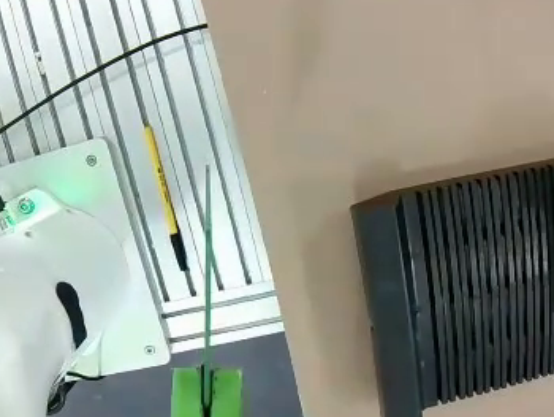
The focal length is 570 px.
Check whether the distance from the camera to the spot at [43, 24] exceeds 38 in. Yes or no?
no

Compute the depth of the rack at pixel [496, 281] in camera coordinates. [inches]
16.7 in

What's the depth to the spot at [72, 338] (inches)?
16.4 in

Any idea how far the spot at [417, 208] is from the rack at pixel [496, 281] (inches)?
3.6 in

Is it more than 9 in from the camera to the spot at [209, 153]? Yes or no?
yes

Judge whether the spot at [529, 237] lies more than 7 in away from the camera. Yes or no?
yes

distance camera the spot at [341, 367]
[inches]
18.0 in

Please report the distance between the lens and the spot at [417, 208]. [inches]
16.1 in

